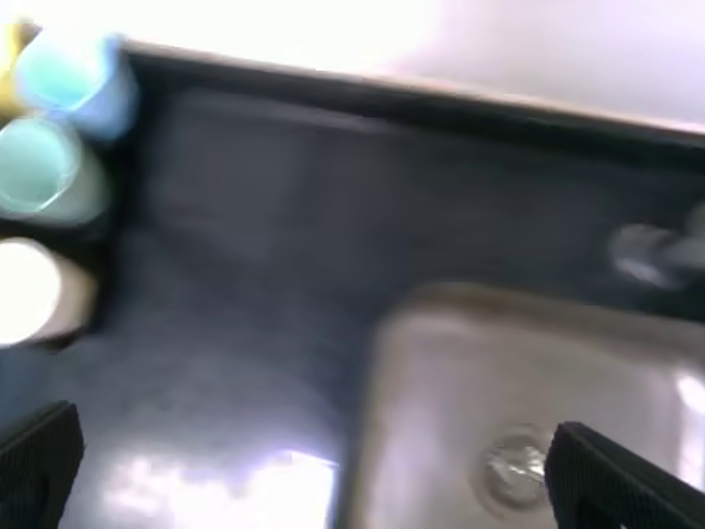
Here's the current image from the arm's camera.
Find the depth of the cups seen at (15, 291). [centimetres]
32.6 cm

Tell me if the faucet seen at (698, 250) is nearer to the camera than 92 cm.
yes

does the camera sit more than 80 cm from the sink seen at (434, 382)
no

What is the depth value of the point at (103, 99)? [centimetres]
36.5 cm

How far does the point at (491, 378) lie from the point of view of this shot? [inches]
16.2 in

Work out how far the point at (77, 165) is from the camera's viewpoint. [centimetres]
34.9 cm

